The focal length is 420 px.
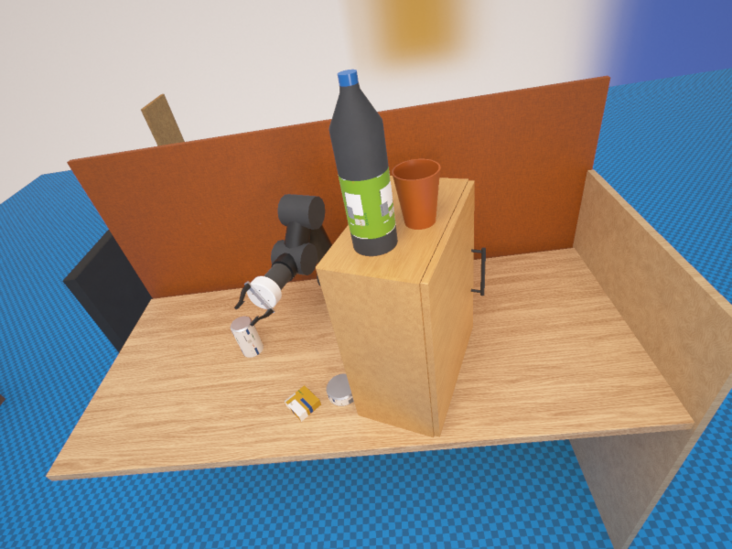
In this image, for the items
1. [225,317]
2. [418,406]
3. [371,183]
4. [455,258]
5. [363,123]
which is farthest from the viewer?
[225,317]

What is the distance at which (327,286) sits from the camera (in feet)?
2.61

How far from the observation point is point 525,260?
1452 mm

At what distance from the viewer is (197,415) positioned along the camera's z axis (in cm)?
115.0

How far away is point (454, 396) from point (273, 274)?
0.56 meters

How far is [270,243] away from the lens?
147.7 centimetres

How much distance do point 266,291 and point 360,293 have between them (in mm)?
343

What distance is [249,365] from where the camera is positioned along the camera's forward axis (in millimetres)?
1265

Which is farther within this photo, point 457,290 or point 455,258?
point 457,290

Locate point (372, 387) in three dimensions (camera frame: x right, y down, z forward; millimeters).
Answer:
(16, 261, 960)

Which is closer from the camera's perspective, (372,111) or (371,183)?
(372,111)

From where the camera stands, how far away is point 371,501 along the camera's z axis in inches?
66.09

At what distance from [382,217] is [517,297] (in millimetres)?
759

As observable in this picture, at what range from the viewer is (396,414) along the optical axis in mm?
993

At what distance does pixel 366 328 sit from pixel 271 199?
0.71m

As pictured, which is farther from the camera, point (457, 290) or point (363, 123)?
point (457, 290)

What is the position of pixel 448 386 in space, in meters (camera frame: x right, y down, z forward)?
(0.201, 0.271, 1.007)

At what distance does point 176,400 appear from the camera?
1204 millimetres

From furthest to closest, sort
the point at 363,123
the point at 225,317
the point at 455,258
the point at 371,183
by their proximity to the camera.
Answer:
the point at 225,317, the point at 455,258, the point at 371,183, the point at 363,123

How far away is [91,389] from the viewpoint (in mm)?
2392

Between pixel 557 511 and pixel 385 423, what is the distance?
0.98m

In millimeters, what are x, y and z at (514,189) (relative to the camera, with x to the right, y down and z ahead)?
(482, -274, 1349)

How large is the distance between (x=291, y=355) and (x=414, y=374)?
0.52 metres
